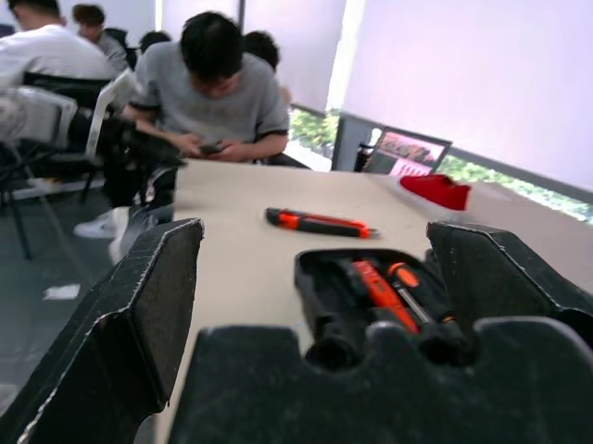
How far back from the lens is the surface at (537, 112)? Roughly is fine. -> The surface at (537, 112) sits about 0.86 m away.
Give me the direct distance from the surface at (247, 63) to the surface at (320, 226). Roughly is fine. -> They're about 0.70 m apart.
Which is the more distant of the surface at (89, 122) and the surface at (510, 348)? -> Looks like the surface at (89, 122).
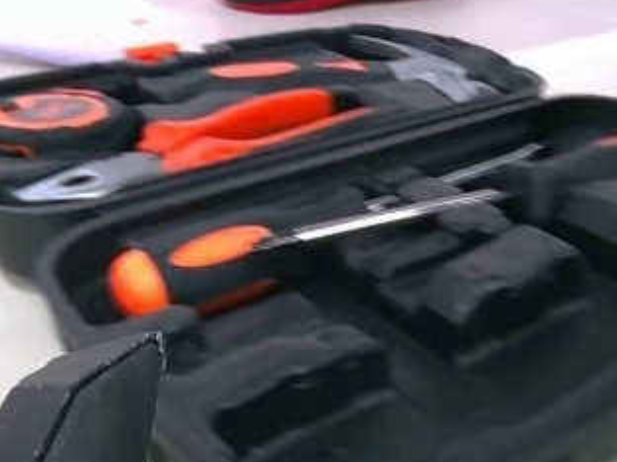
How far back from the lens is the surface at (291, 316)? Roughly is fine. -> The surface at (291, 316) sits about 0.21 m away.
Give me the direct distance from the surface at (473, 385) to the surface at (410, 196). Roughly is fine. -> They're about 0.08 m apart.
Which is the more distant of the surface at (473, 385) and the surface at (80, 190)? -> Looks like the surface at (80, 190).
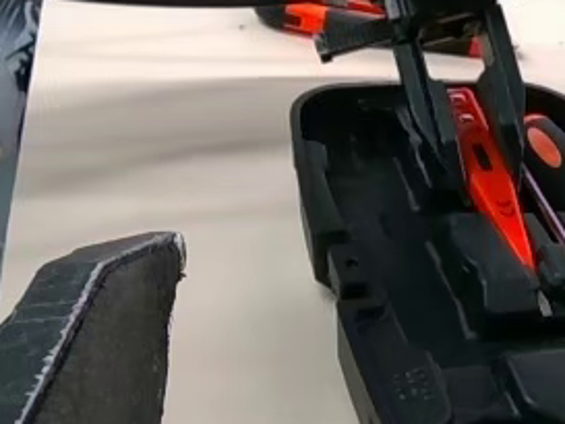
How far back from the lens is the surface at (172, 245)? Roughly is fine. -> The surface at (172, 245) sits about 0.10 m away.
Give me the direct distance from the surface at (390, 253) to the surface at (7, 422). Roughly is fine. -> They're about 0.26 m apart.
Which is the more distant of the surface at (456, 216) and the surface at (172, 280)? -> Looks like the surface at (456, 216).
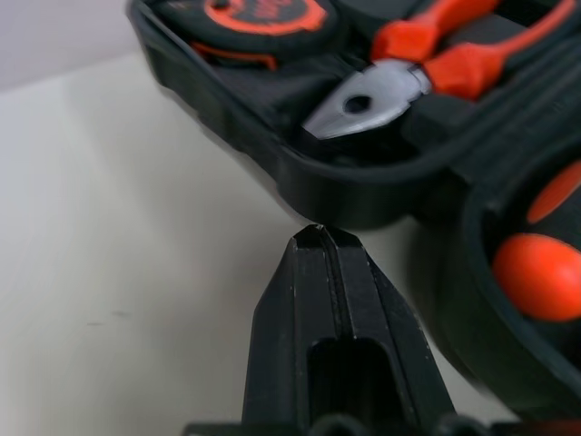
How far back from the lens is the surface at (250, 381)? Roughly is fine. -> The surface at (250, 381) sits about 0.05 m away.
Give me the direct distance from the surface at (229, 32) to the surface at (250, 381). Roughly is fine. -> They're about 0.11 m apart.
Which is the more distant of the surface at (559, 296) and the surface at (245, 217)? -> Looks like the surface at (245, 217).
